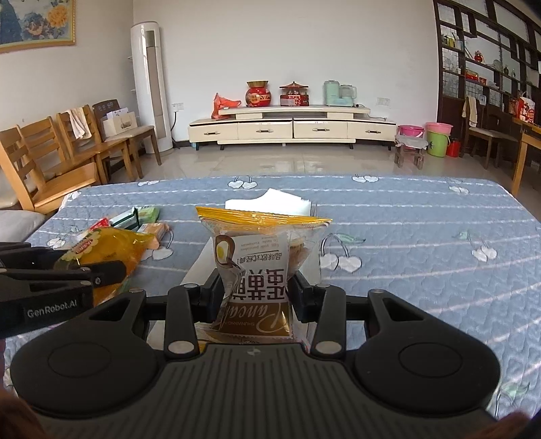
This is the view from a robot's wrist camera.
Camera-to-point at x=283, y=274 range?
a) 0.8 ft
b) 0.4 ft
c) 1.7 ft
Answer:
b)
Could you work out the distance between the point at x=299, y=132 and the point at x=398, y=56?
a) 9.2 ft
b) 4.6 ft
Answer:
b)
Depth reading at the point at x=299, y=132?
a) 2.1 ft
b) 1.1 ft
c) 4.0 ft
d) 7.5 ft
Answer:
d)
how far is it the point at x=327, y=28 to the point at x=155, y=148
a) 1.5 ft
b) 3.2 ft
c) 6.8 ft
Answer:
c)
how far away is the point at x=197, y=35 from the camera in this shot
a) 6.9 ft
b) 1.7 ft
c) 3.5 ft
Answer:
a)
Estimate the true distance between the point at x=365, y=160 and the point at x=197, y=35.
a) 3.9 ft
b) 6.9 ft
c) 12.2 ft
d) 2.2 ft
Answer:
b)
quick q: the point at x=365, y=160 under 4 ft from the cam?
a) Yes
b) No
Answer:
b)
